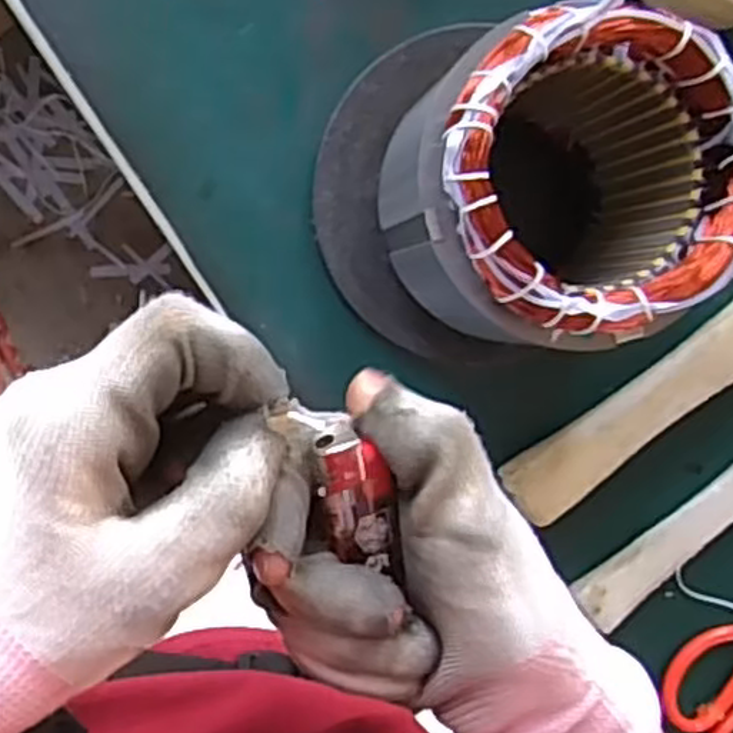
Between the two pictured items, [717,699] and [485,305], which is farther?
[717,699]

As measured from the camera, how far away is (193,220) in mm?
553

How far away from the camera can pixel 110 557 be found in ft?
0.704

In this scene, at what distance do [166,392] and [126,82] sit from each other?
1.237 ft

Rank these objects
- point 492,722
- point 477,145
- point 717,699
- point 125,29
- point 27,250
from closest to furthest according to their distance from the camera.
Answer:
1. point 492,722
2. point 477,145
3. point 125,29
4. point 717,699
5. point 27,250

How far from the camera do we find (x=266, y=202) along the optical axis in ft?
1.817

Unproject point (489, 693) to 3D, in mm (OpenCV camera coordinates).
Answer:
(34, 92, 263)

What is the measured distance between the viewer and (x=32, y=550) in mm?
209

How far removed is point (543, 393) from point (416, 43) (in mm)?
216

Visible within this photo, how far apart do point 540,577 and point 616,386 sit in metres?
0.339

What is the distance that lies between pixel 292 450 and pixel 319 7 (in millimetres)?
385

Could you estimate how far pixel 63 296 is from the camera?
1216mm

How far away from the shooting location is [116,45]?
1.770 feet

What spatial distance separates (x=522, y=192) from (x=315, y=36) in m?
0.155

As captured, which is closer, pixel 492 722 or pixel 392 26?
pixel 492 722

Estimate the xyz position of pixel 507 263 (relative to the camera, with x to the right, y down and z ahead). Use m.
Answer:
(0.060, -0.044, 0.408)

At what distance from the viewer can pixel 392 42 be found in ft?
1.829

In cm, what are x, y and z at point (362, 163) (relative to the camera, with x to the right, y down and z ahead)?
(-0.4, -11.9, 55.4)

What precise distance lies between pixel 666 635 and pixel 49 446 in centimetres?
50.0

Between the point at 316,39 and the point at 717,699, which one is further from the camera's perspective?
the point at 717,699

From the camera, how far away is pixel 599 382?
1.888 ft

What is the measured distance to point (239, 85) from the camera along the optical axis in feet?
1.808

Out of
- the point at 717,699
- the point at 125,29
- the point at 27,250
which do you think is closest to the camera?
the point at 125,29
